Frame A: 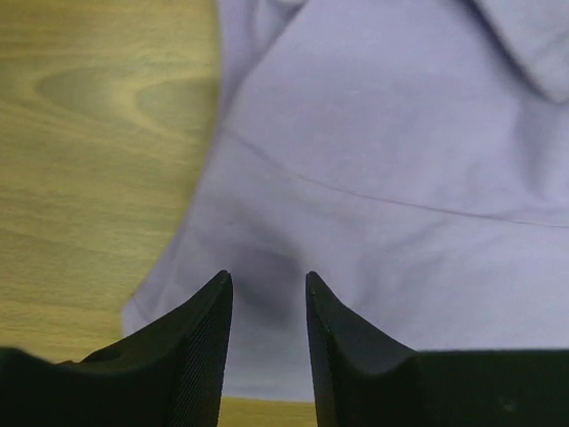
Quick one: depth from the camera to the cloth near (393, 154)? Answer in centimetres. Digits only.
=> 15.6
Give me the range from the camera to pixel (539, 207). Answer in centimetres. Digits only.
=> 16.7
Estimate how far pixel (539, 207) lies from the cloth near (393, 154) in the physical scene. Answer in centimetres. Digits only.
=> 6.9
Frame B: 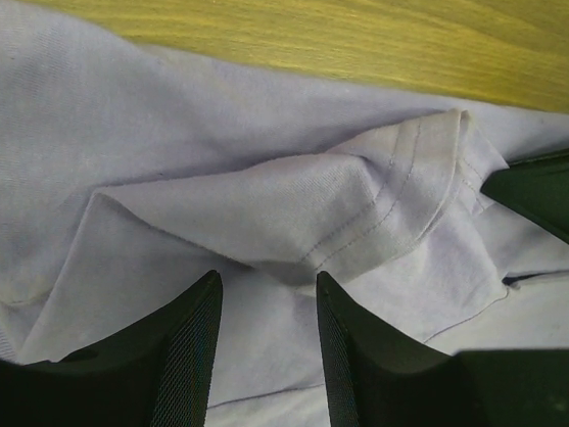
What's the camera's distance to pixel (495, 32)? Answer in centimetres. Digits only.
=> 19.0
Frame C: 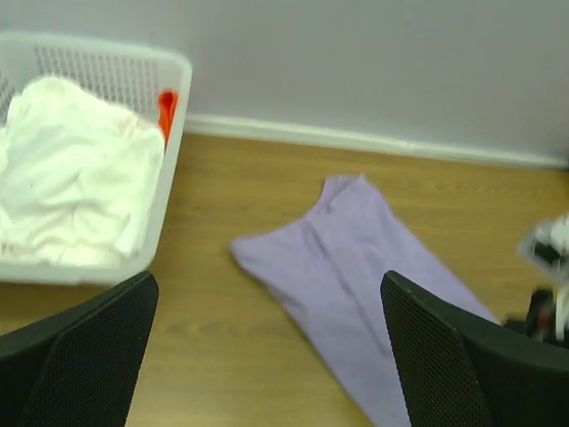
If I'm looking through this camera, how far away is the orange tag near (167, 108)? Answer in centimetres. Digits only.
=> 50.9
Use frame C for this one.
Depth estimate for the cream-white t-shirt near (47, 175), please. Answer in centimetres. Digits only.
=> 44.5
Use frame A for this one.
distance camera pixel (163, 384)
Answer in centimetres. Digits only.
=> 6.3
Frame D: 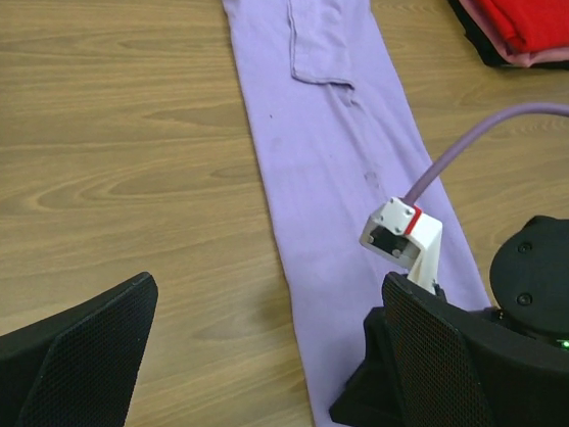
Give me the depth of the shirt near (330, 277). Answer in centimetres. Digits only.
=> 39.1
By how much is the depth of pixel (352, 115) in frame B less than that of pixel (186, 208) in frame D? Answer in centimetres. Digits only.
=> 21.4
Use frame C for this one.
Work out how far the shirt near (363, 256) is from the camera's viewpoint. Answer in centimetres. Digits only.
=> 53.5
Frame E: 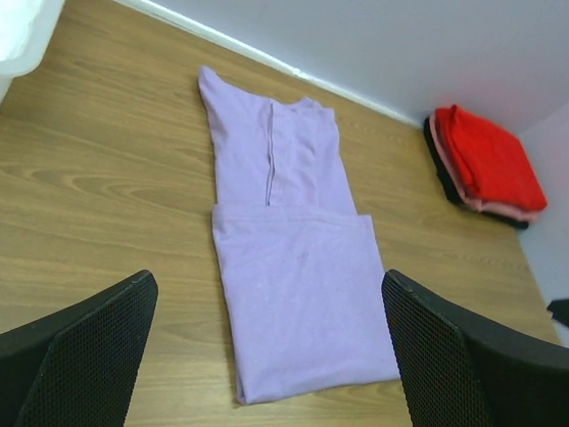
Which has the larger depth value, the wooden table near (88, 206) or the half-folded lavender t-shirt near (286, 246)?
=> half-folded lavender t-shirt
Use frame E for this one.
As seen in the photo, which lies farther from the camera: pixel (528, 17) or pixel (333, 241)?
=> pixel (528, 17)
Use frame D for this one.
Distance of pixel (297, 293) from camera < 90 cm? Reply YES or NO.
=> YES
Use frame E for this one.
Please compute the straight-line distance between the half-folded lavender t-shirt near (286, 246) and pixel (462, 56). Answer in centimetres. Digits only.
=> 51.6
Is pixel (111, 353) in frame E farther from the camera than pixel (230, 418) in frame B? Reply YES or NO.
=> NO
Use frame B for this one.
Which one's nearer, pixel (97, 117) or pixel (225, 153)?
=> pixel (97, 117)
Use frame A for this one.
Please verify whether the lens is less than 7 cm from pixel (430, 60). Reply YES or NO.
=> NO
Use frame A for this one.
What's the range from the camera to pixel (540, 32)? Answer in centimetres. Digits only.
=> 14.4
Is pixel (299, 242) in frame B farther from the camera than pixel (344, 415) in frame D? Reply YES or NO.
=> NO
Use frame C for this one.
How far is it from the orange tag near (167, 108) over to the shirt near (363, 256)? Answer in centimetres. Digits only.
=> 31.8
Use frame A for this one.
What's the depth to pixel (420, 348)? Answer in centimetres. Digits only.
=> 18.1
